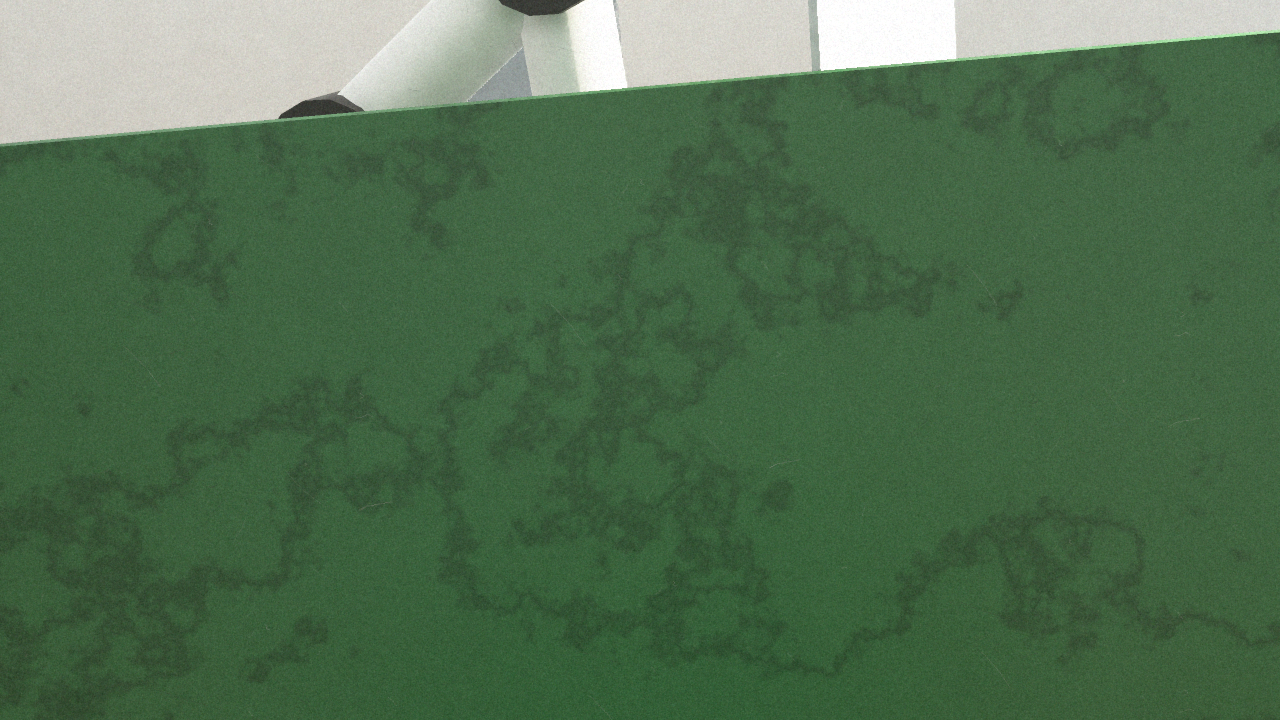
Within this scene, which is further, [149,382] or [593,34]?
[593,34]

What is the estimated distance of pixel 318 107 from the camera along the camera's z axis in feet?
4.366

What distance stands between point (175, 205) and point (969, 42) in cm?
425.8

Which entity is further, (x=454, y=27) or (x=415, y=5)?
(x=415, y=5)

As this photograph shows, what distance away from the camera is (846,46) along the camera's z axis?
1.333 m

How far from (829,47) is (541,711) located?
1.839ft

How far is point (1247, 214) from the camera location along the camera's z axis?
1018 mm

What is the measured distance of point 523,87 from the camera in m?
1.576

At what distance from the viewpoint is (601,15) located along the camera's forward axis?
1.301 metres

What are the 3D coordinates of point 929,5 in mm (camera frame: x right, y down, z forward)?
(242, -296, 1440)

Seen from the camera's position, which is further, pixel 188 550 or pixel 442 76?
pixel 442 76

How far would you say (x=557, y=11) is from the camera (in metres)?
1.272

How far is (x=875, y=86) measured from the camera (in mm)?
983

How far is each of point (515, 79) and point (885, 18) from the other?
36.2cm

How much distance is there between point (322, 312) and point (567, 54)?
39.1 cm

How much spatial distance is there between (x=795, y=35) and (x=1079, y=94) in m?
3.968

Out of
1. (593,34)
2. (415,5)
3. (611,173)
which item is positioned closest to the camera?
(611,173)

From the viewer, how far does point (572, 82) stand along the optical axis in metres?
1.300

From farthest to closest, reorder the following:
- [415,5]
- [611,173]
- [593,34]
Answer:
1. [415,5]
2. [593,34]
3. [611,173]

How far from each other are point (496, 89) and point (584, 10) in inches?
10.63

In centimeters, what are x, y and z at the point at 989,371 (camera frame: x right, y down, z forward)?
(20.8, 0.7, 102.7)

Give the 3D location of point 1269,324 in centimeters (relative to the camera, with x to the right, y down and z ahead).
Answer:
(37.8, -2.1, 103.5)

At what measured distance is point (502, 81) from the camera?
1552 mm
